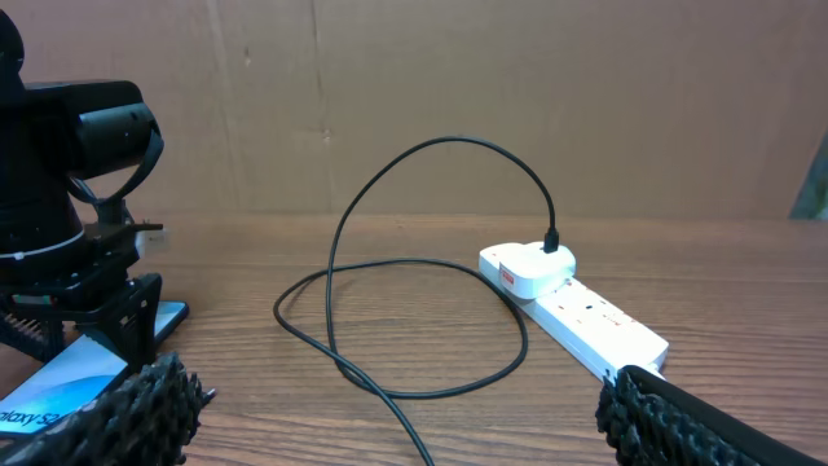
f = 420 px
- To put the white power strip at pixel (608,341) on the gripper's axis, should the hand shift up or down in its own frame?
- To aim directly at the white power strip at pixel (608,341), the end effector must shift, in its own frame, down.
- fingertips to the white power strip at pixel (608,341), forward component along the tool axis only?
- Ignoring sideways offset, the white power strip at pixel (608,341) is ahead of the fingertips along the gripper's pointing direction by 7.7 in.
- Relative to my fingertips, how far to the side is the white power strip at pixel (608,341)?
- Compared with the fingertips, the white power strip at pixel (608,341) sits off to the side by 6.2 in right.
